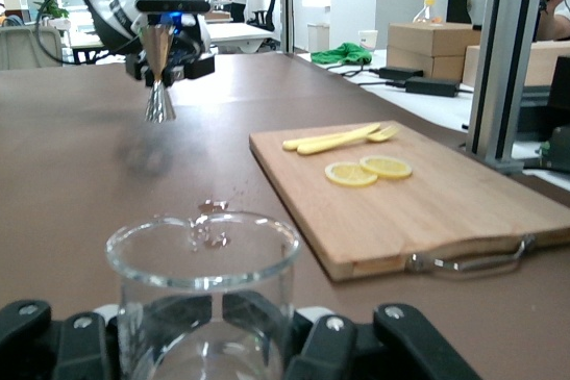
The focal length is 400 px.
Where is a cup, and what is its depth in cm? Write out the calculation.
Location: (206, 311)
Edge pixels: (121, 299), (291, 299)
Size in the image = 291 - 121 = 170 px
Actual size ~ 4.7 cm
Distance from the camera = focal length * actual size / size in the image = 400 * 4.7 / 170 = 11.1 cm
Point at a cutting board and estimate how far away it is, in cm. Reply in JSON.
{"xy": [456, 209], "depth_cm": 36.9}
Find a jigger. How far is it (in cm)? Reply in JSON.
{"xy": [155, 38], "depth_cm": 47.4}
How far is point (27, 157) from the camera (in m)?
0.593
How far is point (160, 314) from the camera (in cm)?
10.4
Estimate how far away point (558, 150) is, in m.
0.473
